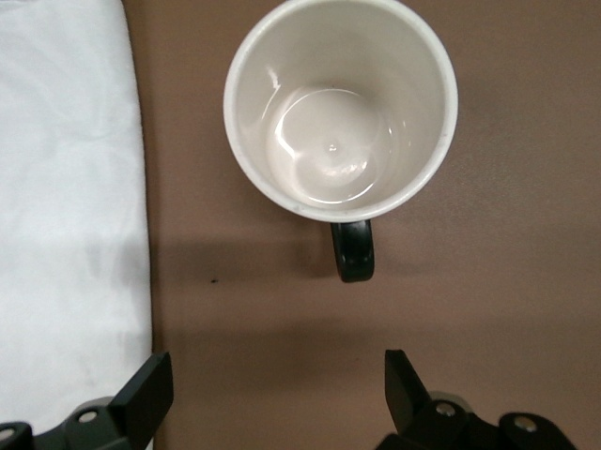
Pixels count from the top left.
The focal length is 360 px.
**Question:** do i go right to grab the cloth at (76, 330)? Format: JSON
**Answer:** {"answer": false}

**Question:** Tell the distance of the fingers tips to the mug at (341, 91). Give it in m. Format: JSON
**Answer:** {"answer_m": 0.162}

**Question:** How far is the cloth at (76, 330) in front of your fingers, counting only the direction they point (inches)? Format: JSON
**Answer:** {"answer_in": 2.8}

